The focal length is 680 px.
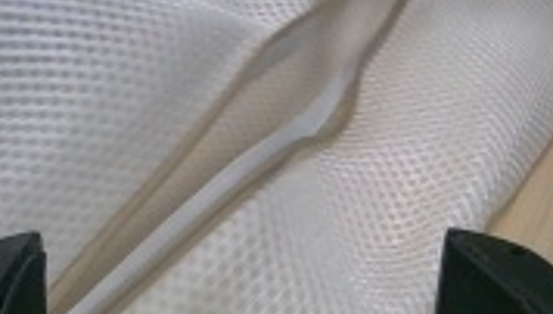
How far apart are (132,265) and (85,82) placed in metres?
0.060

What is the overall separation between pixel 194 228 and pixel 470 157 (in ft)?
0.343

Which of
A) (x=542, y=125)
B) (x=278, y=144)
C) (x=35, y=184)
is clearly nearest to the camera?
(x=35, y=184)

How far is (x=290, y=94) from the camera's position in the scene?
0.246 m

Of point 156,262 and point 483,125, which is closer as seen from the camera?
point 156,262

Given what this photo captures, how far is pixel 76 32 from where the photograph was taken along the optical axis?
20.3 cm

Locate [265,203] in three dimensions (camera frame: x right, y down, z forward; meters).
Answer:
(-0.004, 0.015, 0.208)

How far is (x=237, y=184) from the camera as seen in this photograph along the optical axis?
0.212 m

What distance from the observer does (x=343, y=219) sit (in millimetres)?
212

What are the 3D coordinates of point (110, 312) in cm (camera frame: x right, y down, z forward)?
(-4.6, 4.3, 17.8)

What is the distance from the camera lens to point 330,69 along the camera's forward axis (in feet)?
0.858

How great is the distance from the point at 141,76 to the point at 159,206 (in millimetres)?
44

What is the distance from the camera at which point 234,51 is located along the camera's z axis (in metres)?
0.235

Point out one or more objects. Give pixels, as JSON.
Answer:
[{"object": "smooth pale band", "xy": [250, 160]}]

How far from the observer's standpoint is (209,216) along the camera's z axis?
0.666ft

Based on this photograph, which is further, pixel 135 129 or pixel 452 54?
pixel 452 54

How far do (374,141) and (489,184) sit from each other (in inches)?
1.70

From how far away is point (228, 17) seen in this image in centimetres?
24.1
